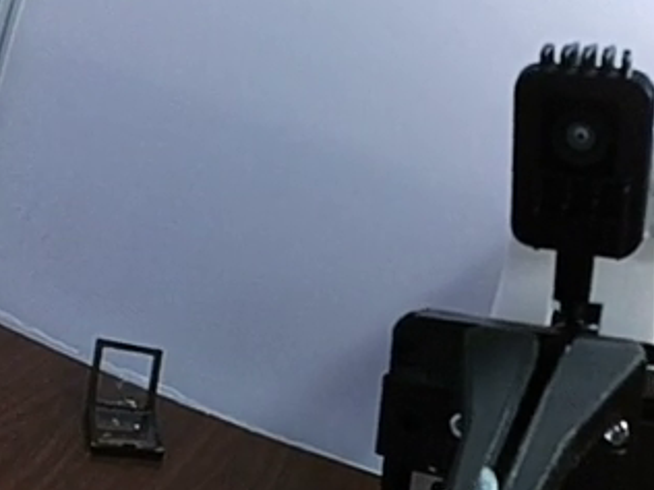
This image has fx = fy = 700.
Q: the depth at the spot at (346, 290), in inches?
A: 29.6 inches
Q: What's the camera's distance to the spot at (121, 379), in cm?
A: 71.6 centimetres
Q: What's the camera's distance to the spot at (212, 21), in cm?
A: 72.5 centimetres
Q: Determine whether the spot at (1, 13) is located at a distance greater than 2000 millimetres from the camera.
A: Nope
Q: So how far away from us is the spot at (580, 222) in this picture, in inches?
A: 6.8 inches
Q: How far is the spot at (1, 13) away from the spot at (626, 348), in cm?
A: 81.3 centimetres
